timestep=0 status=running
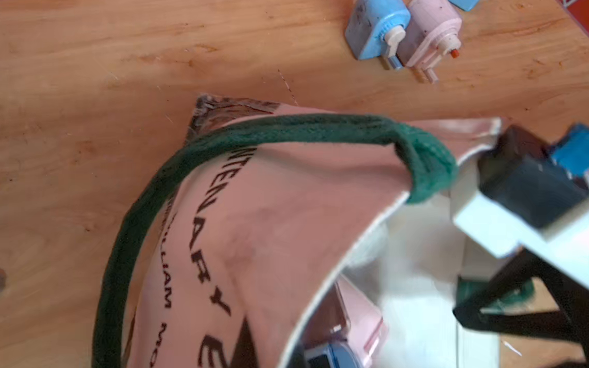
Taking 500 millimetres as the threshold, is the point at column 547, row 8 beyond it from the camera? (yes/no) Yes
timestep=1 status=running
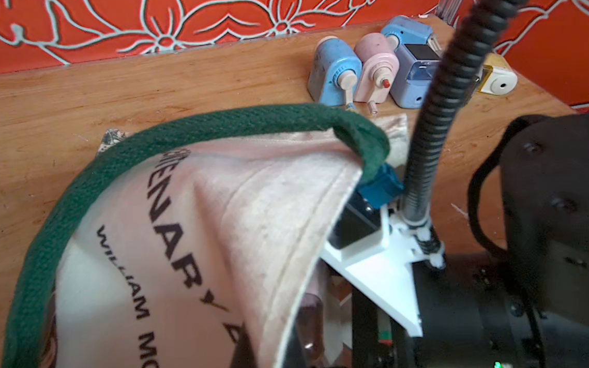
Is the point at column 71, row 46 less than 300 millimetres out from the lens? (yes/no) No
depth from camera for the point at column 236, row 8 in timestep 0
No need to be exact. From where the picture was taken, the point at column 236, row 8 in timestep 0 is about 483 millimetres away.
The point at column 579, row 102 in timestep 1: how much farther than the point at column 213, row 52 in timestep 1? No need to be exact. The additional distance from the camera to the point at column 579, row 102 in timestep 1, beyond the point at column 213, row 52 in timestep 1, is 157 millimetres.
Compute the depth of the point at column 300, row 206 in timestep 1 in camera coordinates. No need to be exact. Seen from the camera, the point at column 300, row 206 in timestep 1 lies at a depth of 99 millimetres.
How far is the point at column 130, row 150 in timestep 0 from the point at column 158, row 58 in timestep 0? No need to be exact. The point at column 130, row 150 in timestep 0 and the point at column 158, row 58 in timestep 0 are 128 millimetres apart.
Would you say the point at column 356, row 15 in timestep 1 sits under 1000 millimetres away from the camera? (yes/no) Yes
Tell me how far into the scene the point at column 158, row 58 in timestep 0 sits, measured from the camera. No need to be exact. The depth of the point at column 158, row 58 in timestep 0 is 426 millimetres.
